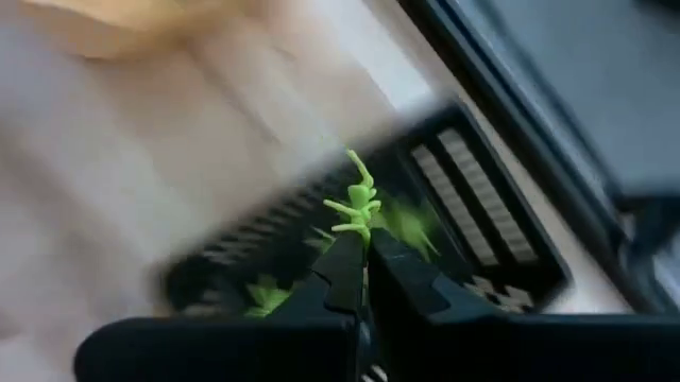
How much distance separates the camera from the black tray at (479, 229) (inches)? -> Around 7.7 inches.
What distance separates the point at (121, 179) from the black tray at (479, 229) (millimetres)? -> Close to 192 millimetres.
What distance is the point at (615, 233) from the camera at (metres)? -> The depth is 0.227 metres.
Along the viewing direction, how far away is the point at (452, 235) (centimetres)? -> Around 20.7 centimetres.
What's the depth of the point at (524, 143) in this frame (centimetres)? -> Looks like 22.5 centimetres.
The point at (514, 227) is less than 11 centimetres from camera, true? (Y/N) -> N
